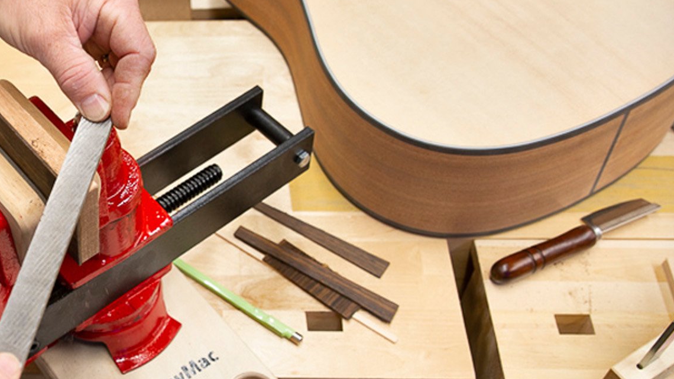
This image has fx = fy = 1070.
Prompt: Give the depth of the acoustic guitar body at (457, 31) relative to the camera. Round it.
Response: Maybe 1.00 m.

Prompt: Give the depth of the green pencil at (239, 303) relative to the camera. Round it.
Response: Maybe 0.90 m.

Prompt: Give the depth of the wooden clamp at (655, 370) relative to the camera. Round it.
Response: Maybe 0.83 m.

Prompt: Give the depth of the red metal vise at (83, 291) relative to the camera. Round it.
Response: Maybe 0.76 m.

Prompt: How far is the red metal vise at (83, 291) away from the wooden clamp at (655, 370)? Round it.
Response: Just about 0.45 m.

